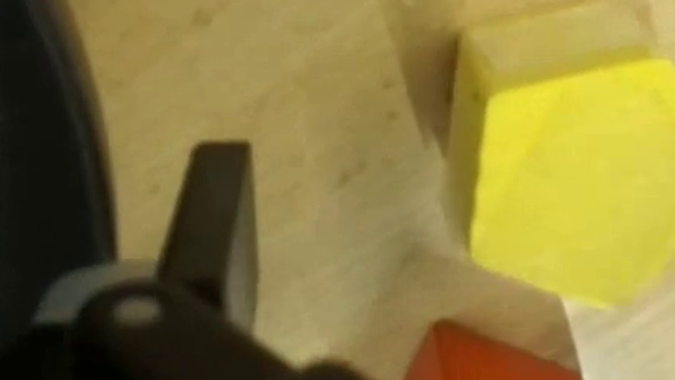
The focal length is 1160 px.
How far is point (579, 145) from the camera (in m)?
0.187
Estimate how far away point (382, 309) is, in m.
0.232
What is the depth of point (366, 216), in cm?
22.6
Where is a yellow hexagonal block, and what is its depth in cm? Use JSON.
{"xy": [592, 182], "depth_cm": 18.9}
